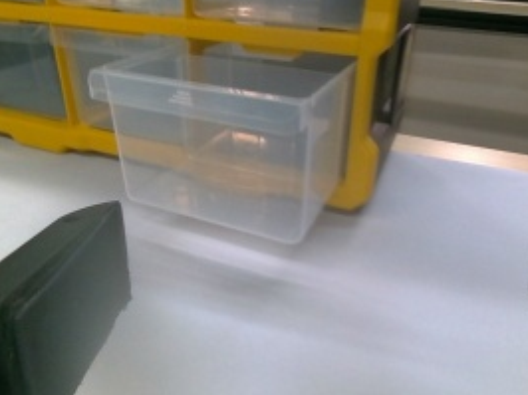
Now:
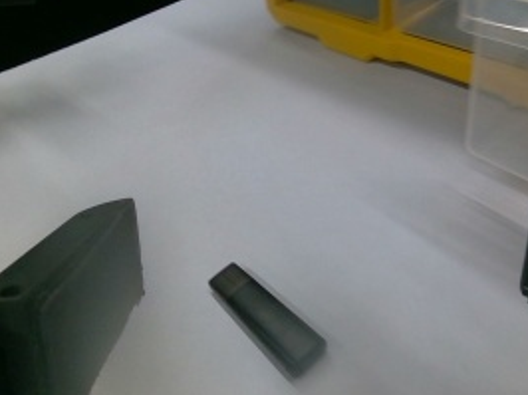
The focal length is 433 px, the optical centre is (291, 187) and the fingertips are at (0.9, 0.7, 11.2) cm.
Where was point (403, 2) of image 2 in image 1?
[88, 104]
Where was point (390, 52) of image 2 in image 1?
[79, 142]
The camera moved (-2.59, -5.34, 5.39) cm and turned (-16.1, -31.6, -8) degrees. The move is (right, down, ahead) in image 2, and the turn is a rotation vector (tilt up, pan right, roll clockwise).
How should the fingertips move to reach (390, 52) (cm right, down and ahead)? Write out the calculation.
Match in image 1: (79, 142)
Lens distortion: small
With the camera's turn undone = (79, 142) rotated by (16.1, 31.6, 8) degrees = (345, 8)
Parallax in x = 345 - 390 = -45 px
Pixels from centre = 345 - 291 = 54 px
Depth = (focal length * move right - pixels from centre * move ahead) / parallax = (433 * (-2.59) - 54 * 5.39) / (-45) = (-1121.47 - 291.06) / (-45) = -1412.53 / (-45) = 31.4 cm
Right of the camera = (x - centre x) * depth / focal length = (390 - 291) * 31.4 / 433 = 7.2 cm
Down from the camera = (y - centre y) * depth / focal length = (52 - 187) * 31.4 / 433 = -9.8 cm
Offset = (right, down, depth) - fingertips = (7.2, -9.8, 31.4) - (0.9, 0.7, 11.2) = (6.3, -10.5, 20.2) cm
Between the fingers? no
